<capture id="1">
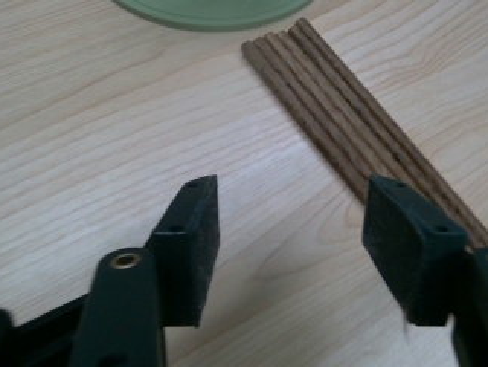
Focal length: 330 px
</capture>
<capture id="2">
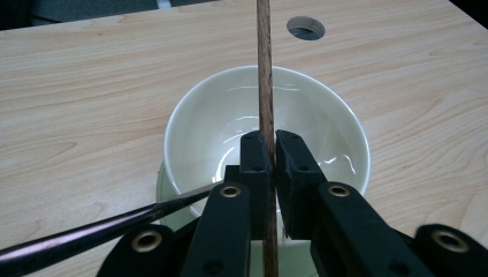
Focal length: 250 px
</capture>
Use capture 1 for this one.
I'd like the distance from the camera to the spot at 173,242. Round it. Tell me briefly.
Estimated at 7 centimeters.
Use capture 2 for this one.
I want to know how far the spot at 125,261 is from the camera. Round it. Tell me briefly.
Roughly 5 centimeters from the viewpoint.
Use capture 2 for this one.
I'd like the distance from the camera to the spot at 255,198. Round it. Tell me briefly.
8 centimeters, roughly.
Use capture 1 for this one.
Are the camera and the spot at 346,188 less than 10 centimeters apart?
No
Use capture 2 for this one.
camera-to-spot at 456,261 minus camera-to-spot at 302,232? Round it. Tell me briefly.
Looks like -3 centimeters.
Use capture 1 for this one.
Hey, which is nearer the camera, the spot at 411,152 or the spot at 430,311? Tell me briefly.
Going with the spot at 430,311.
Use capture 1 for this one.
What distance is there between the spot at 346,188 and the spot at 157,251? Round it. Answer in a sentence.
It's about 15 centimeters.
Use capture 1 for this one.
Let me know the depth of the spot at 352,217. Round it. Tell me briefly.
Approximately 19 centimeters.
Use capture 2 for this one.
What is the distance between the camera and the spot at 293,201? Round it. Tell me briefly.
Roughly 8 centimeters from the viewpoint.
